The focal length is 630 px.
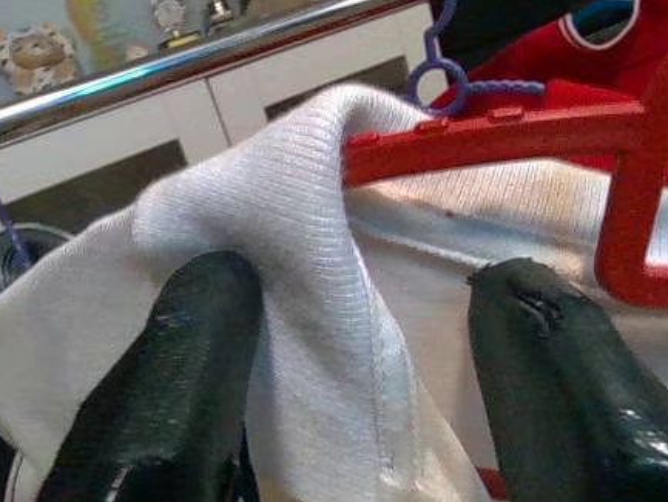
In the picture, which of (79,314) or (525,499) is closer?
(525,499)

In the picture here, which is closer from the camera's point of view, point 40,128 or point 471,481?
point 471,481

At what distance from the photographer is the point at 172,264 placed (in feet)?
0.359

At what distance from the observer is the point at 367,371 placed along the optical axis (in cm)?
9.7

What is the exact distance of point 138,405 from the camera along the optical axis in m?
0.064

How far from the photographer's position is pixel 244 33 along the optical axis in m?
0.377

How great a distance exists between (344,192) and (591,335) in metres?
0.047

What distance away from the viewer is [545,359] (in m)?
0.074

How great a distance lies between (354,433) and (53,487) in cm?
5.0

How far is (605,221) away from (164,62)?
0.328 meters

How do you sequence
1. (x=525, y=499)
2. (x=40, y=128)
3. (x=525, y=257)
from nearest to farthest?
(x=525, y=499) < (x=525, y=257) < (x=40, y=128)

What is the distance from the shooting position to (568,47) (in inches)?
18.06

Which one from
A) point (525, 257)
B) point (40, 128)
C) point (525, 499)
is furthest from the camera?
point (40, 128)

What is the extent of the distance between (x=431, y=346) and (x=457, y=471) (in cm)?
2.2

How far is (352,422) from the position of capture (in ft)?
0.326

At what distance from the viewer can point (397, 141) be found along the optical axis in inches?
3.59

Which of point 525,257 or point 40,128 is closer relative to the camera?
point 525,257

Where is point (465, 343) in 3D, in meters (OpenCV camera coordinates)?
(0.023, 0.016, 0.111)

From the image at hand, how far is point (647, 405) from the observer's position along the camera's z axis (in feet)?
0.213

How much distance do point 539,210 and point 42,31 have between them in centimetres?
98.2

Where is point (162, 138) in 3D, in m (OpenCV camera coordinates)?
(-0.217, -0.143, 0.787)

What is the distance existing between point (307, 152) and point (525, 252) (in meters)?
0.041

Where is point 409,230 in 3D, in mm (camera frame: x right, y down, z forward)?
(13, -3, 108)
